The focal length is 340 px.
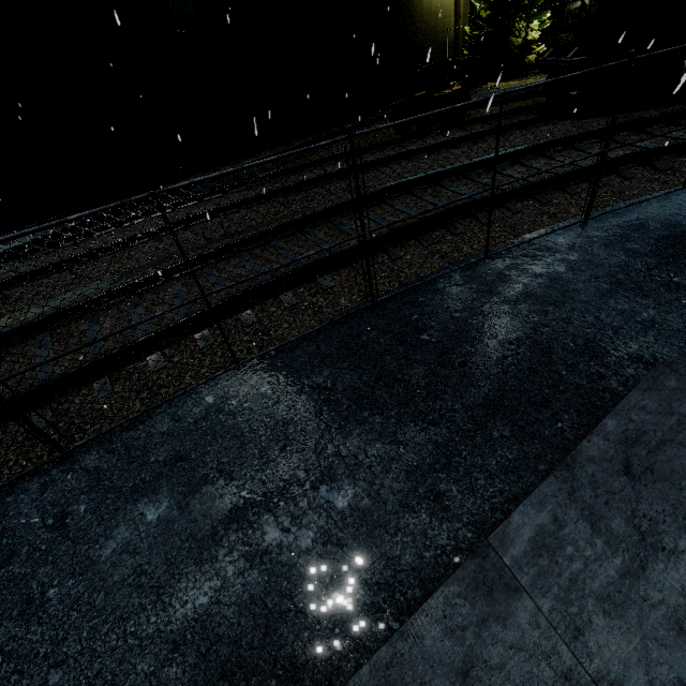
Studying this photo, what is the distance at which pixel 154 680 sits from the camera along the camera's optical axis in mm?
2121

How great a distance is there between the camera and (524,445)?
117 inches

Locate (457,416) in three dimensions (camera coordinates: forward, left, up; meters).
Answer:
(3.24, -1.08, -0.69)

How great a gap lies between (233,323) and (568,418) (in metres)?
4.13

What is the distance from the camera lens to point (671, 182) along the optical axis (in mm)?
6215

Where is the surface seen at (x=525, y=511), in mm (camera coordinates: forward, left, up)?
(2336, -1245, -1150)

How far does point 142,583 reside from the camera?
8.40ft

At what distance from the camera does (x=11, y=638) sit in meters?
2.43

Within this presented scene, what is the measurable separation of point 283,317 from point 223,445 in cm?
203

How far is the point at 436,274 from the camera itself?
503 centimetres

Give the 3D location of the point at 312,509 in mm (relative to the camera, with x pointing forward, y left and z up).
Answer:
(2768, 246, -1345)

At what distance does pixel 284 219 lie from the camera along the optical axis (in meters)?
8.36

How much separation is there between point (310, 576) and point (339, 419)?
1334 millimetres

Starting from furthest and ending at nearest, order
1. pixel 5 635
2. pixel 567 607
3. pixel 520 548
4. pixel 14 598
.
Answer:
pixel 14 598 → pixel 5 635 → pixel 520 548 → pixel 567 607

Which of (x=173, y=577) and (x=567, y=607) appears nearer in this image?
(x=567, y=607)

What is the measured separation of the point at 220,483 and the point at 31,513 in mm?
1813

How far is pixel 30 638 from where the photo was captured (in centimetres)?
241

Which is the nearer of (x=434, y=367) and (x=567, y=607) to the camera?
(x=567, y=607)

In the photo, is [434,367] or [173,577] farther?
[434,367]

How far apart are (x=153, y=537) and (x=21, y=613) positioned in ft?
3.16

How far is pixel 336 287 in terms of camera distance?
523 centimetres

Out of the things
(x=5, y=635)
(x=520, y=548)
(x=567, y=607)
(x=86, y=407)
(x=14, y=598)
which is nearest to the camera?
(x=567, y=607)

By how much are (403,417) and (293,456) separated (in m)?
1.10
